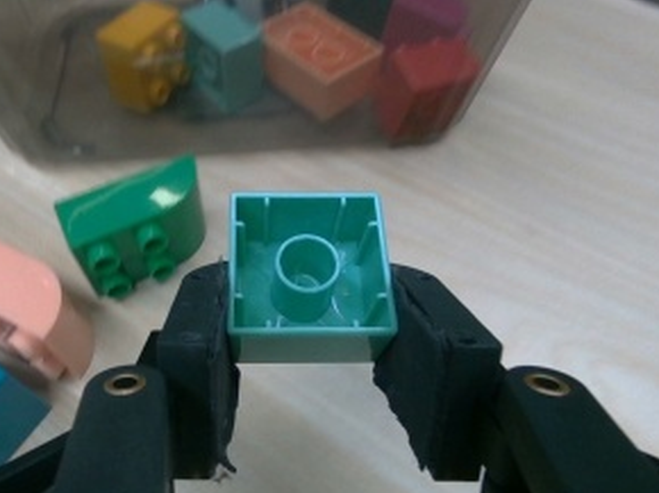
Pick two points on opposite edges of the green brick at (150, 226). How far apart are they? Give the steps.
Real span: about 4.4 cm
Opposite edges: (74, 255), (202, 208)
Span in pixels = sqrt((202 - 74)^2 + (255 - 208)^2) = 136 px
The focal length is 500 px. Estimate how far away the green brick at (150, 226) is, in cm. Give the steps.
Depth = focal length * real span / span in pixels = 500 * 4.4 / 136 = 16.2 cm
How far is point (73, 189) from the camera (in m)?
0.20
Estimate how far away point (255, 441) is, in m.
0.15
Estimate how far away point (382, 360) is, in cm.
9.4
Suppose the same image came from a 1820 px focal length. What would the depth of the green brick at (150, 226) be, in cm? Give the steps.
Depth = focal length * real span / span in pixels = 1820 * 4.4 / 136 = 58.9 cm
